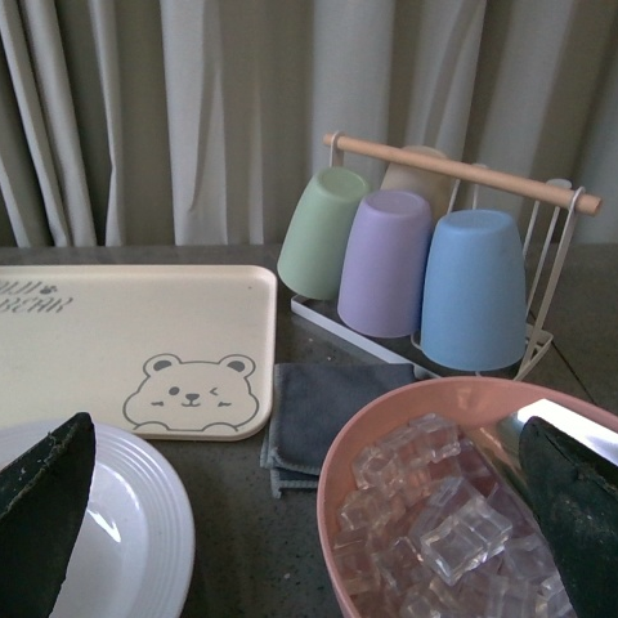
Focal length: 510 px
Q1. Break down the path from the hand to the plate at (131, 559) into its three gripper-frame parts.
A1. 89 mm left, then 211 mm down, then 116 mm forward.

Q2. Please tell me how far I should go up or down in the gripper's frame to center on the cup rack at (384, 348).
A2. 191 mm down.

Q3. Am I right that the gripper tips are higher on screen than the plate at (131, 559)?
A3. Yes.

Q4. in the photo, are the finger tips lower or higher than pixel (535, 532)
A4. Higher.

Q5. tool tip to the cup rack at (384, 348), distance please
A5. About 381 mm.

